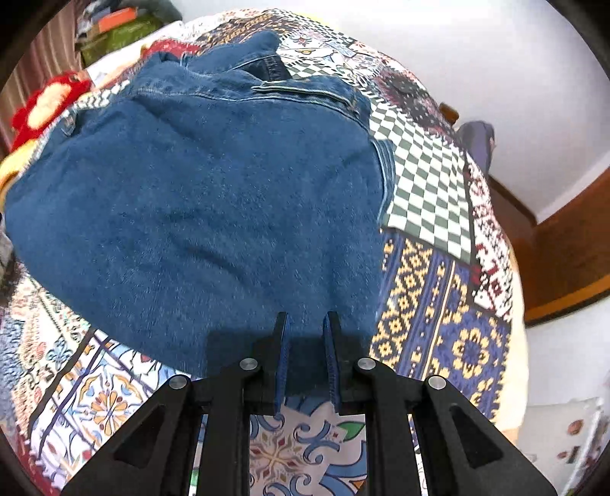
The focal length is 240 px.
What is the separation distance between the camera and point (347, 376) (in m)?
0.073

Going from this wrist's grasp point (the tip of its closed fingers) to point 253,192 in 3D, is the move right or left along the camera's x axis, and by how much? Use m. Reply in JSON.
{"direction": "left", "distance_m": 0.035}

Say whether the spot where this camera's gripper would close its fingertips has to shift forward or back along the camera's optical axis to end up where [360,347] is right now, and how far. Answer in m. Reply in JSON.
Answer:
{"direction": "back", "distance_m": 0.041}

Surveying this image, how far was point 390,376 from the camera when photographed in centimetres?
6.8

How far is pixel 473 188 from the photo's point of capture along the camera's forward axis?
243 millimetres

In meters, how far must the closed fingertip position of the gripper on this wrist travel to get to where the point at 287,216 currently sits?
0.063

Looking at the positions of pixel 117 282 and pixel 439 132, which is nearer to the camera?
pixel 117 282

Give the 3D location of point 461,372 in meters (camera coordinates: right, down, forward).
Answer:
(0.121, 0.092, 0.140)

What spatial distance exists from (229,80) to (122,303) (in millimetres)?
183

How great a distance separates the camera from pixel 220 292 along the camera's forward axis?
0.400 ft

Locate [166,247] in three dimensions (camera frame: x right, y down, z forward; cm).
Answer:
(-8.5, -0.6, 12.2)

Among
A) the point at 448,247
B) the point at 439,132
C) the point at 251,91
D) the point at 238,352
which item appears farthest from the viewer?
the point at 439,132

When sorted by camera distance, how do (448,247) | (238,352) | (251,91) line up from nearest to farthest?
1. (238,352)
2. (251,91)
3. (448,247)

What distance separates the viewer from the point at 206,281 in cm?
12.2

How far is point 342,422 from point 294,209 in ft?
0.465

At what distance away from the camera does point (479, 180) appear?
0.860 feet

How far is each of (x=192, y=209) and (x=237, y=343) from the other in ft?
0.270

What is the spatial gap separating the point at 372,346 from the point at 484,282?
5.16 inches

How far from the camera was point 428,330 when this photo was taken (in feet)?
0.508

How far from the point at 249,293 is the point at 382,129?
236 millimetres

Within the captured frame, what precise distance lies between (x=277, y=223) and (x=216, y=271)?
0.045m

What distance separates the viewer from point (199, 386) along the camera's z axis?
0.065 metres

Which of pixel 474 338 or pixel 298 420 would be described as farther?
pixel 474 338

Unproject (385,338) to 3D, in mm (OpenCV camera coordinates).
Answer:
(54, 57, 152)

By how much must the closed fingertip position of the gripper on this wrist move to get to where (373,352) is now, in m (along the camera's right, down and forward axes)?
(0.044, 0.029, 0.019)

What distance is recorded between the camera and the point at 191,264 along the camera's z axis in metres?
0.123

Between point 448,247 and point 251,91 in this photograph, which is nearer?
point 251,91
